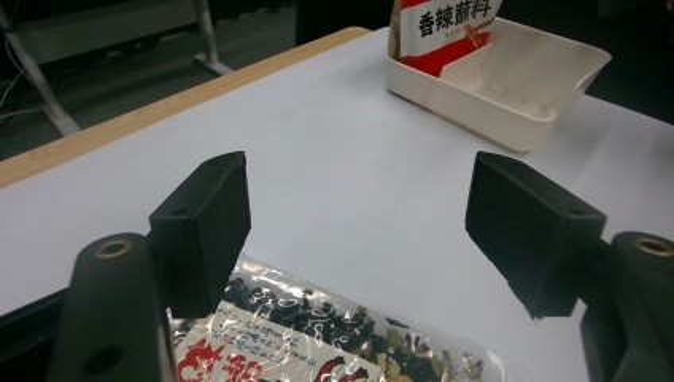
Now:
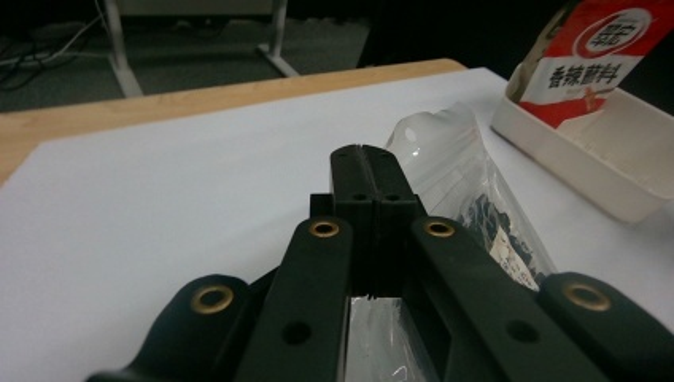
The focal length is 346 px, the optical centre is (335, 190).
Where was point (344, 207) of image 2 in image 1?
on the gripper
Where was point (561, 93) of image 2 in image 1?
[439, 38]
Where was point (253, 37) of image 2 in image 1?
[188, 49]
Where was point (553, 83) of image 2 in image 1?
[426, 31]
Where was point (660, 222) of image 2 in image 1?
[562, 141]
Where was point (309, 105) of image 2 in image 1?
[188, 119]
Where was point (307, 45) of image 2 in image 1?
[245, 42]
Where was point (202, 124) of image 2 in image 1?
[70, 171]
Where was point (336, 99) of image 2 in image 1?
[219, 105]
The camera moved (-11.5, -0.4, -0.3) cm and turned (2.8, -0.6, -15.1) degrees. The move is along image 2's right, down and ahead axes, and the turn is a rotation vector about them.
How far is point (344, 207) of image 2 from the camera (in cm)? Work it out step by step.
In image 1: it moves with the camera, so can't triangulate
Estimated depth ≈ 8.8 cm
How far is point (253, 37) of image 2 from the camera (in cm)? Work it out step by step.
In image 1: (188, 49)
Lens distortion: small
Without the rotation = (188, 49) rotated by (-2.8, 0.6, 15.1) degrees = (234, 37)
Shift in x = 234 − 253 = -19 px
Pixels from centre = 234 − 335 = -101 px
Depth = (focal length × move right − pixels from centre × move ahead) / shift = (346 × (-11.5) − (-101) × (-0.3)) / (-19) = (-3979 − 30.3) / (-19) = -4009.3 / (-19) = 211.0 cm
